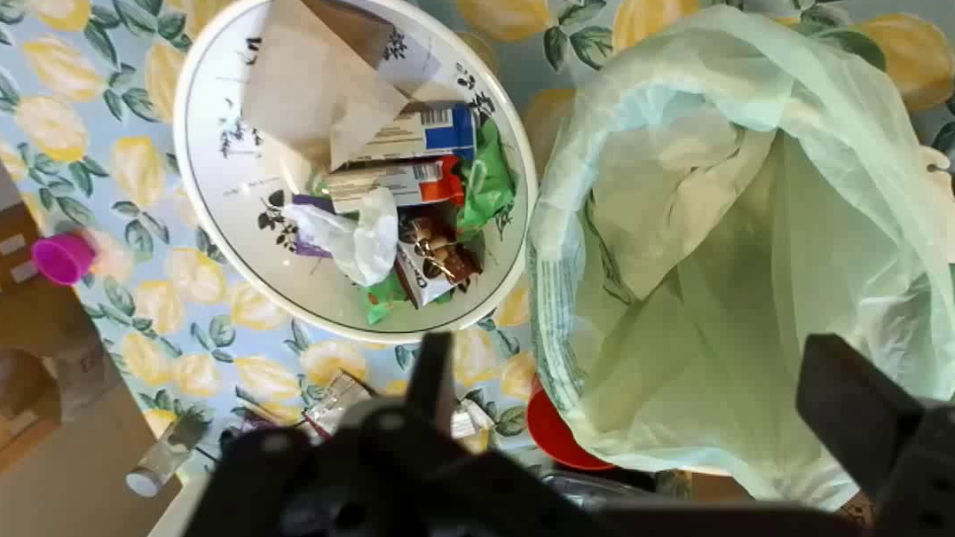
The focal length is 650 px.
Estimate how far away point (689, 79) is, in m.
0.308
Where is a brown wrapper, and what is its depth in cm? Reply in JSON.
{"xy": [436, 258], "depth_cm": 59.9}
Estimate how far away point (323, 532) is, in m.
0.112
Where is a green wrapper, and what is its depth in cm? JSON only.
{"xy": [486, 182], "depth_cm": 55.1}
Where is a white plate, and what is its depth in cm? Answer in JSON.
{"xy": [236, 196], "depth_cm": 62.7}
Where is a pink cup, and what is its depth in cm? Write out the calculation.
Location: (62, 258)
Opposite edges: (42, 274), (86, 236)
Apparent span = sqrt((86 - 42)**2 + (274 - 236)**2) = 58 px
Real span ~ 6.5 cm
Distance = focal length * real span / apparent span = 650 * 6.5 / 58 = 72.8 cm
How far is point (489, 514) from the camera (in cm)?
8.5
